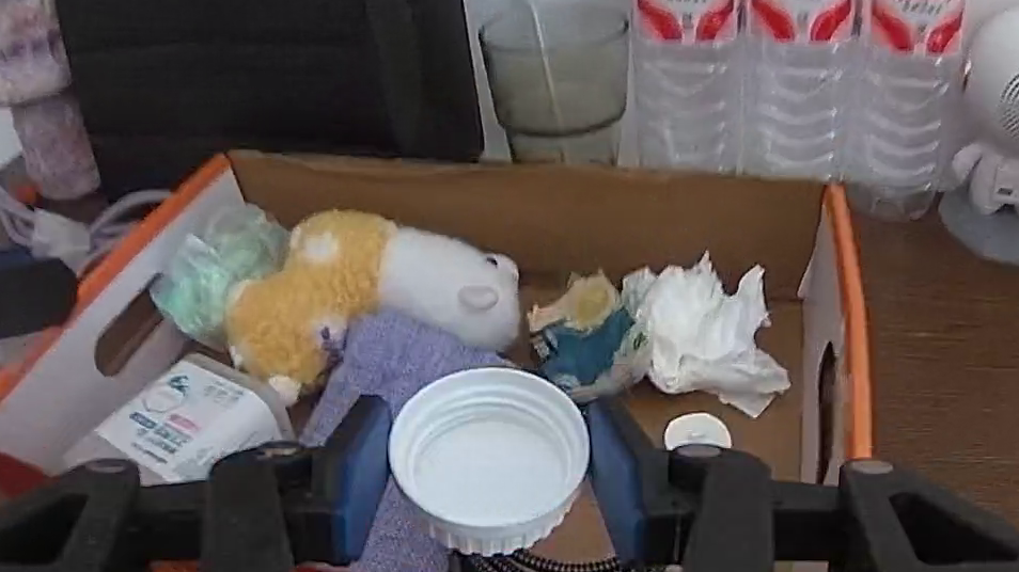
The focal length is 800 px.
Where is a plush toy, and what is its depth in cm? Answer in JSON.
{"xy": [371, 291], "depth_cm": 36.0}
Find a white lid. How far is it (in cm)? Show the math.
Location: (488, 457)
Endpoints: (418, 512), (569, 399)
Size in pixels = sqrt((569 - 418)^2 + (512 - 399)^2) = 189 px
Real size ≈ 3.2 cm
Depth = focal length * real size / size in pixels = 800 * 3.2 / 189 = 13.5 cm
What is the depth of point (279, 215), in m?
0.44
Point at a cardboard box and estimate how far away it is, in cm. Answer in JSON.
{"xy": [531, 205], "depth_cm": 38.8}
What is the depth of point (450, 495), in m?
0.13
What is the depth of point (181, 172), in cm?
49.9
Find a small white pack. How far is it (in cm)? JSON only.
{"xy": [189, 419], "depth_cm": 29.8}
